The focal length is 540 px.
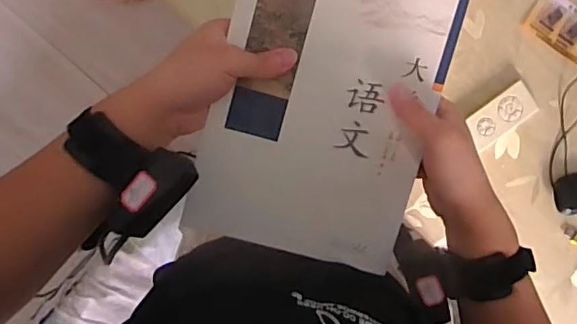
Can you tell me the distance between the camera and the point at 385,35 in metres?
0.43

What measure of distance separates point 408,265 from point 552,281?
400 millimetres

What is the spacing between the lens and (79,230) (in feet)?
1.35

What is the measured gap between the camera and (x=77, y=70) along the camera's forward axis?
1384mm

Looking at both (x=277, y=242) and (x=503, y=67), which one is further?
(x=503, y=67)

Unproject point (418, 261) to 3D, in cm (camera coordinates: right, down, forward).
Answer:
(11.3, 8.7, 46.3)

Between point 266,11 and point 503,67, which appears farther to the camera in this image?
point 503,67

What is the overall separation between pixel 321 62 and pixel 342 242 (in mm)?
157

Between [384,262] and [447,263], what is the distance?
0.06 meters

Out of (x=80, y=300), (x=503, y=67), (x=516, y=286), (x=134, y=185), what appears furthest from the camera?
(x=80, y=300)

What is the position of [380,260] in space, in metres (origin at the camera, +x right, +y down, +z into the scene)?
(0.082, 0.087, 0.473)

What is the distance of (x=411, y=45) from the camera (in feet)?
1.43

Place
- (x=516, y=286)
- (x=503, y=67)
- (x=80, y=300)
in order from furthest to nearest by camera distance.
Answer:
1. (x=80, y=300)
2. (x=503, y=67)
3. (x=516, y=286)

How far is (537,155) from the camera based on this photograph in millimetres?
713

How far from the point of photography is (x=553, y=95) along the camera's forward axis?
0.70m

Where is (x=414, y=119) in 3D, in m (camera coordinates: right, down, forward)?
(0.100, -0.034, 0.416)

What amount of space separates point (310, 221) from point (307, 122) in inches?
3.38

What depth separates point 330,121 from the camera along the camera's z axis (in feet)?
1.48

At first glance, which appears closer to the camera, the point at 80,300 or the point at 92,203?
the point at 92,203

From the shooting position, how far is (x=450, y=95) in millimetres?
693

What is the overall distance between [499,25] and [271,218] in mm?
428

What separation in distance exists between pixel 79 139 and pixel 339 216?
8.37 inches

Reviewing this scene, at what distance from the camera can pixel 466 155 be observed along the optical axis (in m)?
0.41
